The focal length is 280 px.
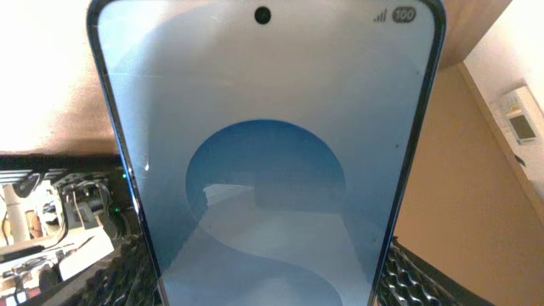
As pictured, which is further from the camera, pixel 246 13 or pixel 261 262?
pixel 261 262

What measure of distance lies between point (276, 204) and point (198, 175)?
0.080ft

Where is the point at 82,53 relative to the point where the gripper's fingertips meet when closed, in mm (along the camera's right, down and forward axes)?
(-167, -123, 146)

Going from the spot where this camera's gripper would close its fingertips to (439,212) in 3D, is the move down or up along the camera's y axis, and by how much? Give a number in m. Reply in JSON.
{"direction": "down", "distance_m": 0.132}

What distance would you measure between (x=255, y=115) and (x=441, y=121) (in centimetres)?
87.0

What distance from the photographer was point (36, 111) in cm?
29.7

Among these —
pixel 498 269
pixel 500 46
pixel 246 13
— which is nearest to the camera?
pixel 246 13

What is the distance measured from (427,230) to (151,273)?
853 mm

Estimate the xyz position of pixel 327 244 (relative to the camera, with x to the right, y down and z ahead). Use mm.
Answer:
(18, 29, 89)

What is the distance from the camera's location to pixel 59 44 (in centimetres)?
22.4

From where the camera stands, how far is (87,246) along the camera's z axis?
21.25 inches

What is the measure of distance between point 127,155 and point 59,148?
0.423 m

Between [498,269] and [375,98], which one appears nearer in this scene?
[375,98]

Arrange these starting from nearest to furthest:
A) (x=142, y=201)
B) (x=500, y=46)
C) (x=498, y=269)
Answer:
(x=142, y=201) → (x=500, y=46) → (x=498, y=269)

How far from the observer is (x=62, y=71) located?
25.4cm

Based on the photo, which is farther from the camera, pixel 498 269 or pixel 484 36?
pixel 498 269

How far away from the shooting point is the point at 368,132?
72 mm

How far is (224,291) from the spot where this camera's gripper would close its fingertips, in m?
0.022

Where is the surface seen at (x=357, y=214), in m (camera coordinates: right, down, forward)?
(0.025, 0.018, 0.083)

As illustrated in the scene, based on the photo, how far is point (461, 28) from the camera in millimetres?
514

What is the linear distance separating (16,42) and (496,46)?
82.4 cm

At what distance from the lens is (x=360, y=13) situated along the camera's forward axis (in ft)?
0.199

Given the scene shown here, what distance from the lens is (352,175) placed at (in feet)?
0.255

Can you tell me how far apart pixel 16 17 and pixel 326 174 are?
0.803ft

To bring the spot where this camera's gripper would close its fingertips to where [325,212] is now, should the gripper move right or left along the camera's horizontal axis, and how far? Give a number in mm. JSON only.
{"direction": "right", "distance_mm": 17}

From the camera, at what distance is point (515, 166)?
71.0 cm

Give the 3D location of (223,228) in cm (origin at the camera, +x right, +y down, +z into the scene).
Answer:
(-1.5, 2.3, 8.6)
